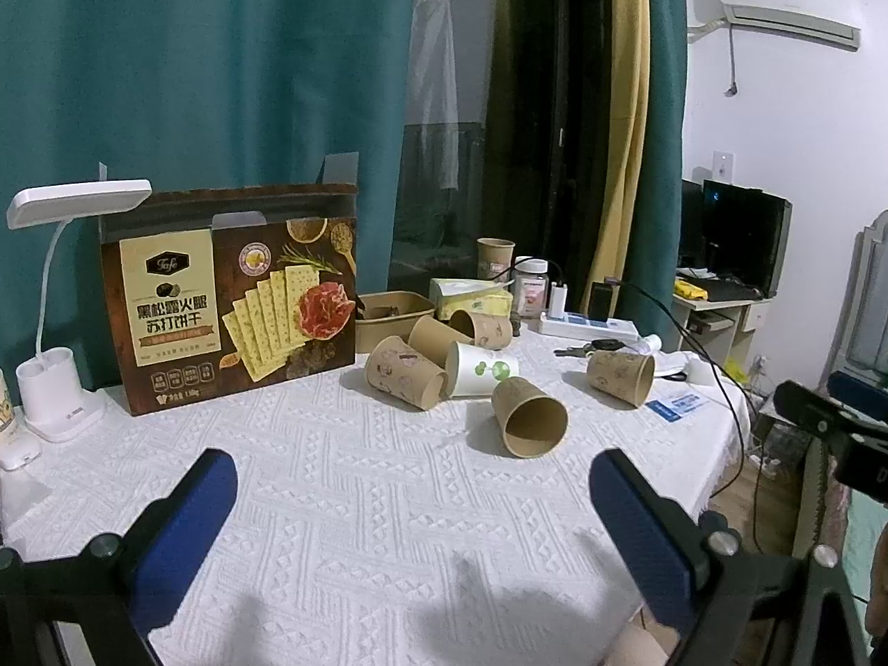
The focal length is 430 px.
(1) If both were equally far from the lens, would the biscuit box near (228, 289) block less of the view behind it than the brown paper cup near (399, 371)?
Solution: no
(2) If the brown paper cup were packed so it is in the same image column as the white lamp, would that mean pushing it right?
Solution: no
(3) Which one could be packed into the other's tight-fitting case, the biscuit box near (228, 289) or the brown paper cup?
Solution: the brown paper cup
(4) Hit the white lamp sideways toward the farthest side edge of the frame. Which way is that, left or right?
Solution: right
